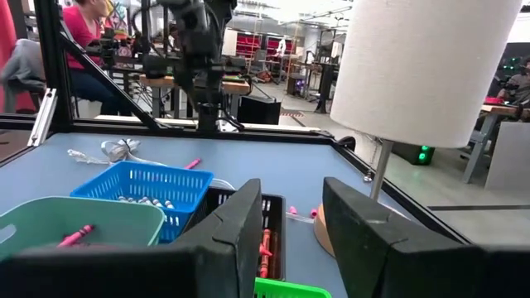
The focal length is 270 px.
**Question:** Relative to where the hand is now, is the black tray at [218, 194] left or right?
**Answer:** Easy: left.

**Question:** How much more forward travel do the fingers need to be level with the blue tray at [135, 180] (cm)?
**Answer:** Estimated 29 centimeters.

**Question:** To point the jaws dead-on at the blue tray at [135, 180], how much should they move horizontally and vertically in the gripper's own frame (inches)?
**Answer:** You'd move 9 inches to the left and 6 inches down.

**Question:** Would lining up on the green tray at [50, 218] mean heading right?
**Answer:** No.

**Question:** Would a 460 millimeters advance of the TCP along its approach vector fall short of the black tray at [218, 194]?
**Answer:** No.

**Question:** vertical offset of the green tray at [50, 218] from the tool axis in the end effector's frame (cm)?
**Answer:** Move the gripper 13 centimeters down.

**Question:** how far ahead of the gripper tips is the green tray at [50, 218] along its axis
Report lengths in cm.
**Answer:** Still 16 centimeters.

